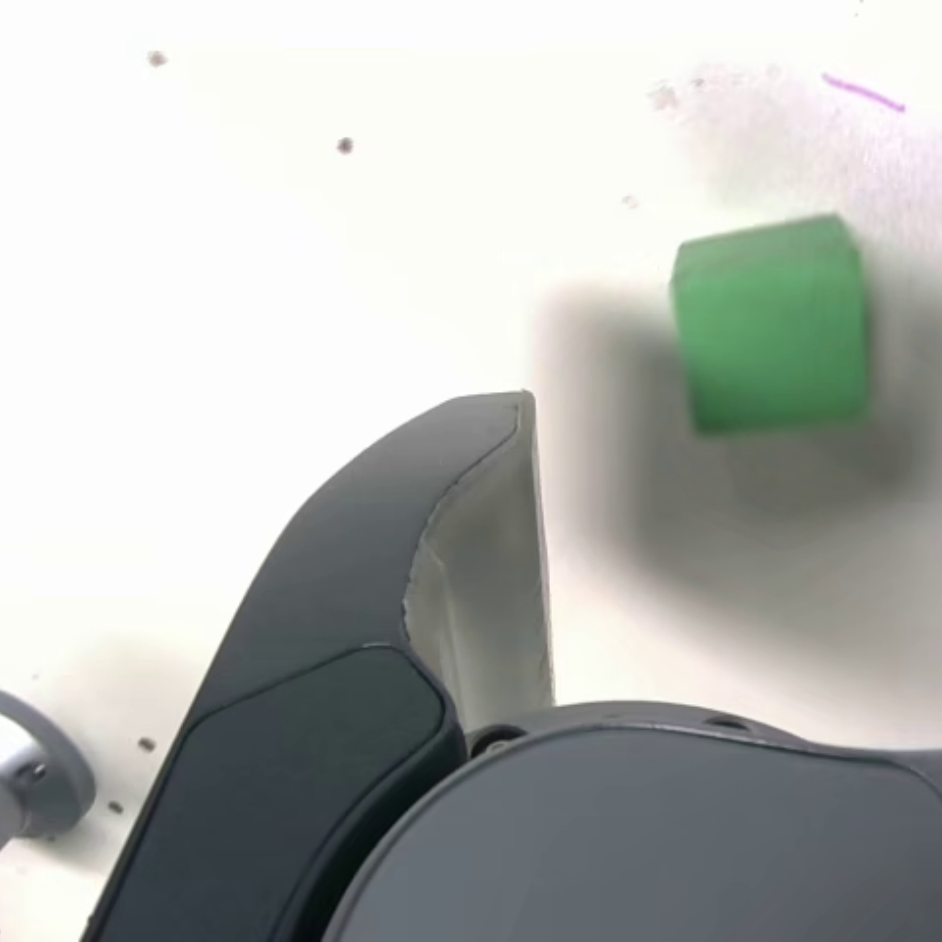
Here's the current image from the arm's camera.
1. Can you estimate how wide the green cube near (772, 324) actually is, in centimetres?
4.0
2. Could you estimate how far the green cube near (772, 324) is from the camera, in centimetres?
16.9
